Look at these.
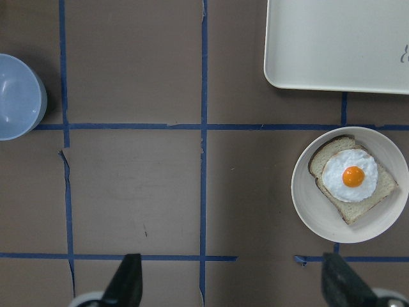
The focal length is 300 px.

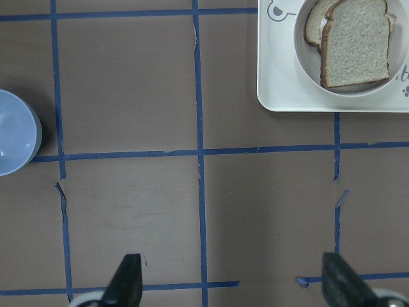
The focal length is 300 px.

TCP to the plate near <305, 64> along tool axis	38 cm.
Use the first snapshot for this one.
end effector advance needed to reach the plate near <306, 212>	35 cm.
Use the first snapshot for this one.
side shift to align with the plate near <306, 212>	16 cm to the right.
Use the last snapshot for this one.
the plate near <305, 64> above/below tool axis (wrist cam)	17 cm up.
